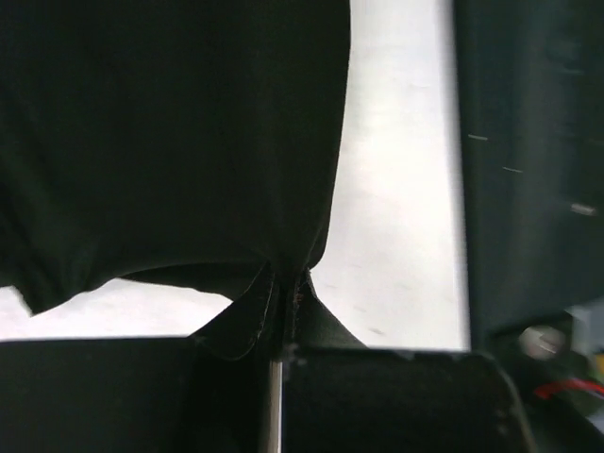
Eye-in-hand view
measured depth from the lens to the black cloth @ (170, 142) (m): 0.20
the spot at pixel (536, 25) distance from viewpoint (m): 0.20
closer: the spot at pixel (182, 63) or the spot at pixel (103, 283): spot at pixel (182, 63)
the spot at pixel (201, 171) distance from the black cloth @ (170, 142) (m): 0.02
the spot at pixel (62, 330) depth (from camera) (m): 0.23
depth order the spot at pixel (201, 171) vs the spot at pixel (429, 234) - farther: spot at pixel (429, 234)
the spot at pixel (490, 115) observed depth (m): 0.22
